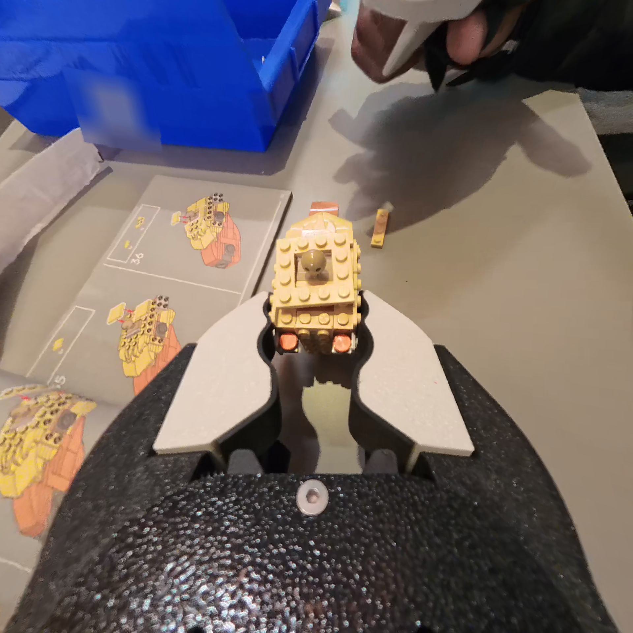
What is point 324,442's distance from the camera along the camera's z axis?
0.466ft

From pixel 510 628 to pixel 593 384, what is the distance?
161 millimetres

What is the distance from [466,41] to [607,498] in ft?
0.74

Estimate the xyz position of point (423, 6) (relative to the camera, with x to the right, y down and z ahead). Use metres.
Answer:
(0.042, -0.122, 0.105)

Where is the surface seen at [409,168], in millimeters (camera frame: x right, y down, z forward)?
(75, -119, 214)

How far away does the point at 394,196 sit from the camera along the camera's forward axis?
0.20 m

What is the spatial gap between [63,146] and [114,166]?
3.8 cm

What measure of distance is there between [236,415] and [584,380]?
0.18 m

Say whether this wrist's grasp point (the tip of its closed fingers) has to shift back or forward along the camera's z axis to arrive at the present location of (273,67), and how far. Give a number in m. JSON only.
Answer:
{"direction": "forward", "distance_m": 0.052}

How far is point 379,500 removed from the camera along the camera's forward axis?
49 millimetres

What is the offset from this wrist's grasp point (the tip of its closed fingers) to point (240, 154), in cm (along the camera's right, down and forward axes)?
(-6.8, -13.5, 9.6)

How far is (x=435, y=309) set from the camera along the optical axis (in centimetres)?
16.6

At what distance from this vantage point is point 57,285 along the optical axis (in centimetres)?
19.9

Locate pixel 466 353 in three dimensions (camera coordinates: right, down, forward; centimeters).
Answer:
(8.7, 2.1, 15.4)

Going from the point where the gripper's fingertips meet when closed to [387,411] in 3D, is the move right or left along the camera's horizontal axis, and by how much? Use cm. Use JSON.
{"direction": "right", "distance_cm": 1.9}

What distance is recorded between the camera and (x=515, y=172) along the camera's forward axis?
0.20 m

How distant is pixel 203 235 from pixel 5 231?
0.497 ft

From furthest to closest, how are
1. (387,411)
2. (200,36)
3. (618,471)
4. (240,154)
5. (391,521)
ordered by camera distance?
(240,154)
(200,36)
(618,471)
(387,411)
(391,521)

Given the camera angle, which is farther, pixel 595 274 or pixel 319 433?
pixel 595 274

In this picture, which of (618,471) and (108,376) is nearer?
(618,471)

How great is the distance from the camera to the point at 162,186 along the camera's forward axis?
0.23 metres

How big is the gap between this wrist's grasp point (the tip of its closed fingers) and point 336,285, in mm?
37

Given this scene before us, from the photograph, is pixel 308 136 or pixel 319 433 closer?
pixel 319 433

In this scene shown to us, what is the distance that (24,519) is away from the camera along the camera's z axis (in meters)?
0.11

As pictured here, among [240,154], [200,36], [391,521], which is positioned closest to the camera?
[391,521]

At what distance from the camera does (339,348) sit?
0.369 feet

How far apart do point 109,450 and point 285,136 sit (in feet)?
0.88
